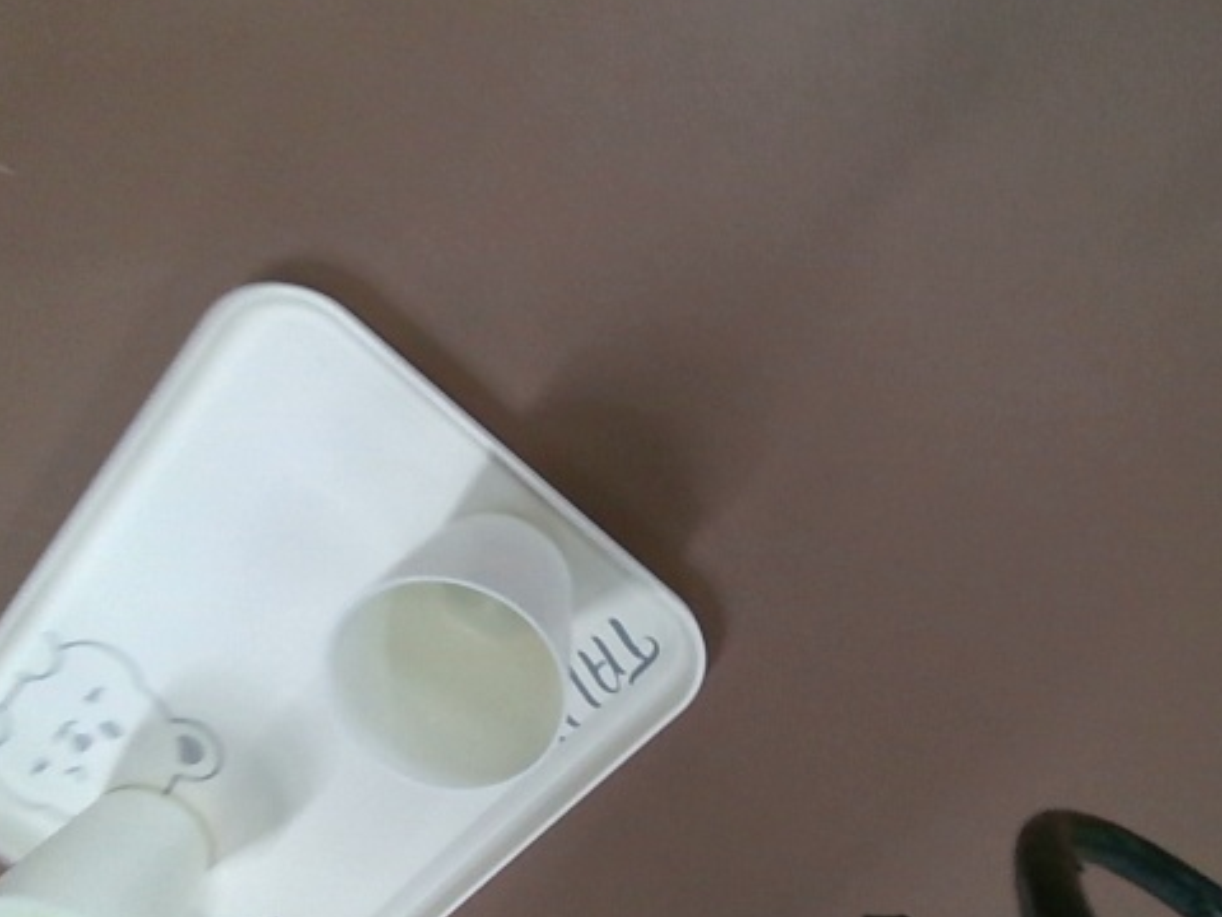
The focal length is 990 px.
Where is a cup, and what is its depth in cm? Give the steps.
Position in the image: (451, 648)
Endpoints: (451, 523), (451, 785)
Span in the image = 785 − 523 = 262 px
Real span ≈ 9.6 cm
Depth = focal length × real span / span in the image = 990 × 9.6 / 262 = 36.3 cm
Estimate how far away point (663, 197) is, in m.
0.326
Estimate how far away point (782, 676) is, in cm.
39.7
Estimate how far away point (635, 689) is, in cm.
40.1
